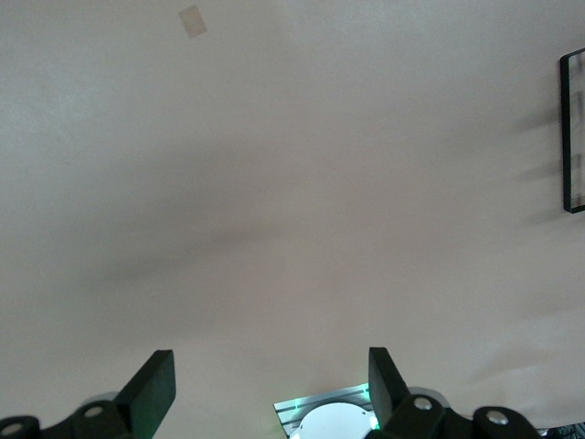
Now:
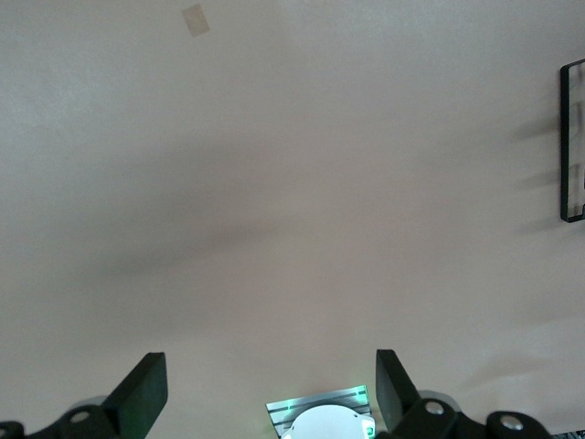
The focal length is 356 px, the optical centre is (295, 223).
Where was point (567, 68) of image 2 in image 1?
[566, 58]
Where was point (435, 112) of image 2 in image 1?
[435, 107]
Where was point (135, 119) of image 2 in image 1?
[135, 122]
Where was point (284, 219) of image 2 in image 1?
[287, 219]
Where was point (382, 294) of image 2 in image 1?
[387, 291]
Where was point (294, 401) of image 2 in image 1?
[302, 400]
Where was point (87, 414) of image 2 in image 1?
on the gripper
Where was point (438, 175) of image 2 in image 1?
[439, 169]
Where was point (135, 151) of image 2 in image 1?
[136, 154]
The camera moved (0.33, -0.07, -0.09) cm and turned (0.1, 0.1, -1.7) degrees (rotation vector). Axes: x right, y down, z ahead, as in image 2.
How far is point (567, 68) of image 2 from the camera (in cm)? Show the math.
Same point in image 1: (566, 58)
Lens distortion: small
Without the rotation = (566, 58) rotated by (-0.1, -0.1, 1.7) degrees = (570, 67)
Parallax in x = 570 − 567 = 3 px, too small to triangulate
Estimated depth ≈ 44.4 cm
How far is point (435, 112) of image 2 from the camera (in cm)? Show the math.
Same point in image 1: (435, 107)
Lens distortion: small
Without the rotation = (435, 107) rotated by (-0.1, -0.1, 1.7) degrees = (438, 112)
Parallax in x = 438 − 435 = 3 px, too small to triangulate
Estimated depth ≈ 46.8 cm
